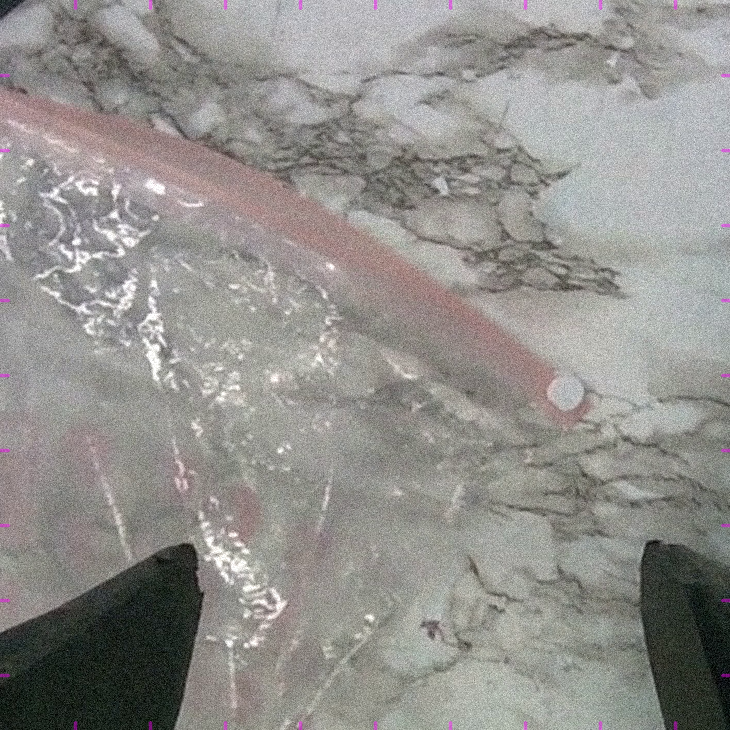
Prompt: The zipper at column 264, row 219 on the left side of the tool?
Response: Yes.

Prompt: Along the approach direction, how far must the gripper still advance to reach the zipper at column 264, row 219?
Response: 0.154m.

